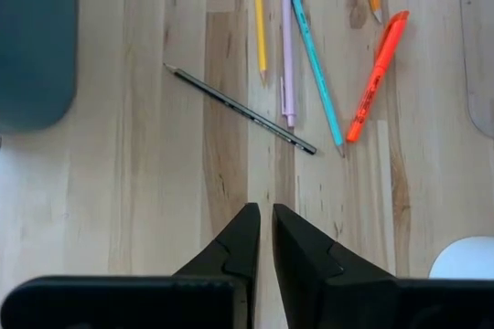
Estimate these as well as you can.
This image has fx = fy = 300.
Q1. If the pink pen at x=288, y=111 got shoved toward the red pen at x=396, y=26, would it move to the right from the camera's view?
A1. yes

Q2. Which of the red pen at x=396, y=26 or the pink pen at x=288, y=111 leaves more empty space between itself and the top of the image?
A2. the pink pen

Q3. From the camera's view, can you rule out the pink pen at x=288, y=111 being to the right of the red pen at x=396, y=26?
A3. yes

